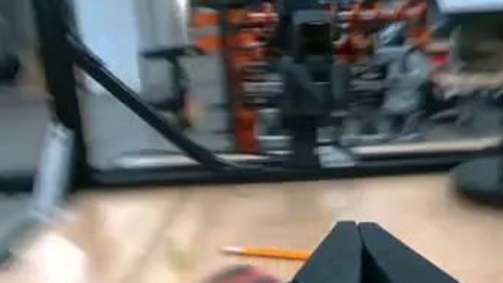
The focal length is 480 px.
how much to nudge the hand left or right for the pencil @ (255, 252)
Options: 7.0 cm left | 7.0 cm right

7.0 cm left

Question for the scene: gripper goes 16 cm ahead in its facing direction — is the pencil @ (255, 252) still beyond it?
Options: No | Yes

Yes

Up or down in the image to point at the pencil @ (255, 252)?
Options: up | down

down

